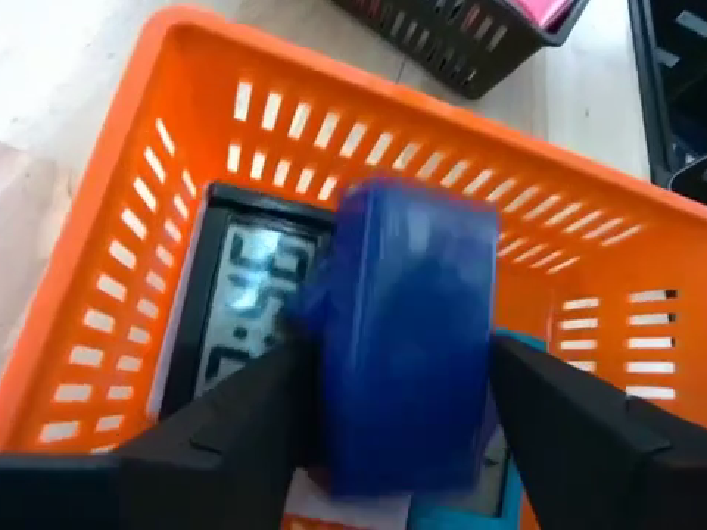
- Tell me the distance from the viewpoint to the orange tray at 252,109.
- Looks like 0.124 metres.
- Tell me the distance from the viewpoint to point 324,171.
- Looks like 0.144 metres.
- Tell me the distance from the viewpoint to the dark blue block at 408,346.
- Looks like 0.091 metres.
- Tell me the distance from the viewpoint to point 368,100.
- Looks like 0.116 metres.
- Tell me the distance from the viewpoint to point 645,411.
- Looks like 0.069 metres.
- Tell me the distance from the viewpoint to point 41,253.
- Looks like 0.132 metres.
